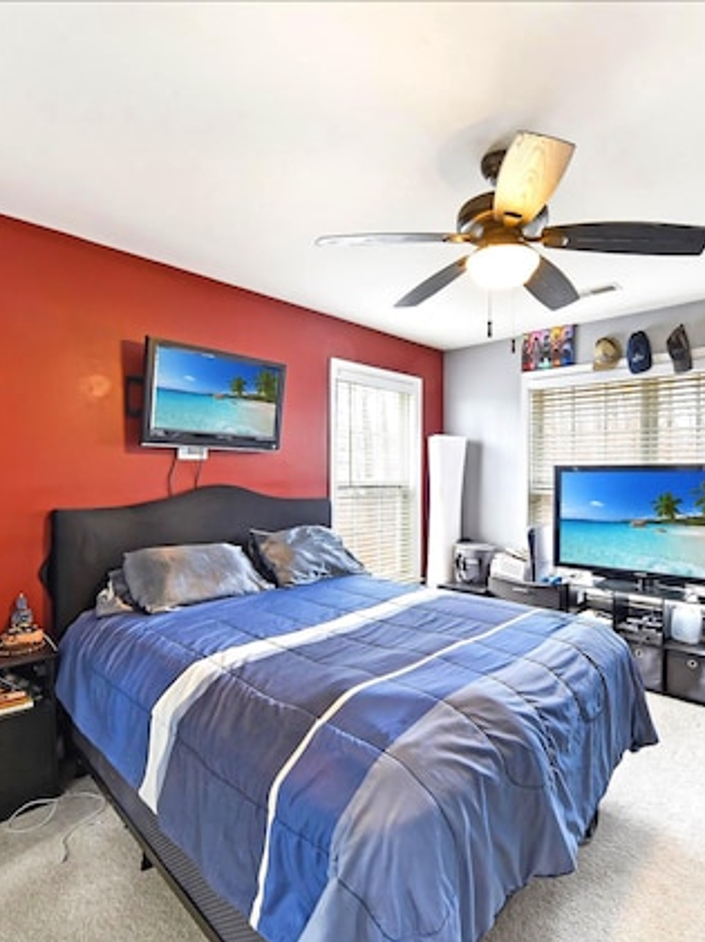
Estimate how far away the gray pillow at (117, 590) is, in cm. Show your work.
Endpoints: (114, 569), (114, 615)
Physical size ≈ 20.8 cm
Size in the image = 615 - 569 = 46 px
Focal length ≈ 530 px
Distance from the camera = focal length * physical size / size in the image = 530 * 20.8 / 46 = 239.7 cm
